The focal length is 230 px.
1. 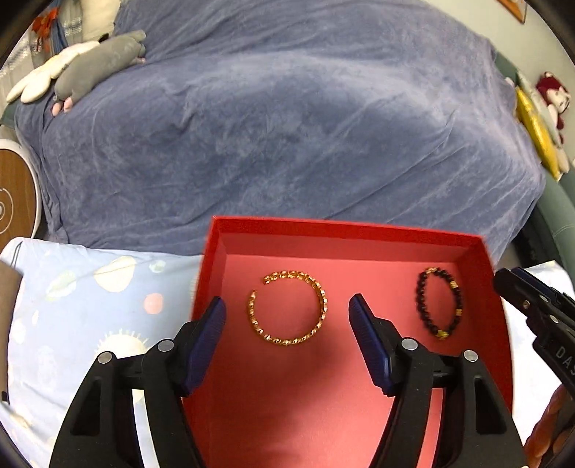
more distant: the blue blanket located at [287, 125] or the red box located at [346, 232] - the blue blanket
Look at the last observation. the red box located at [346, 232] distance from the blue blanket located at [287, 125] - 40.6 centimetres
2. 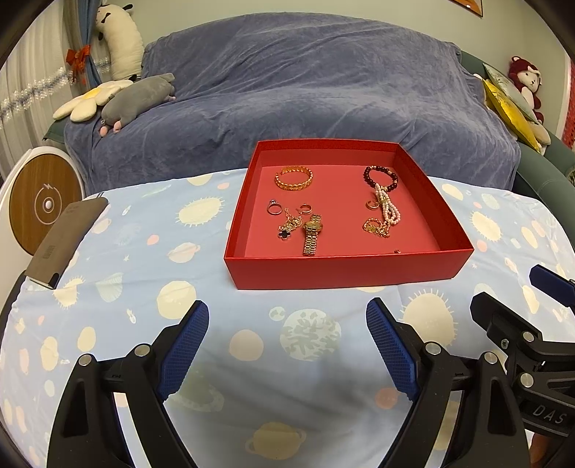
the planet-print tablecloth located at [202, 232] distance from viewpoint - 26.9 centimetres
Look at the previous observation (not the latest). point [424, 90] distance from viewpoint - 53.6 centimetres
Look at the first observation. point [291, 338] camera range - 15.1 centimetres
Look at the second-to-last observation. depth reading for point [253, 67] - 47.4 centimetres
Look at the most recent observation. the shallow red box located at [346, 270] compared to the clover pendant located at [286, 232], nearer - the shallow red box
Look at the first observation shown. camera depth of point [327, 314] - 16.4 centimetres
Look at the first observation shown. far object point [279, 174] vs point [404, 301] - point [279, 174]
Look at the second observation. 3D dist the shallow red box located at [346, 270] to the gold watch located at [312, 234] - 7.7 centimetres
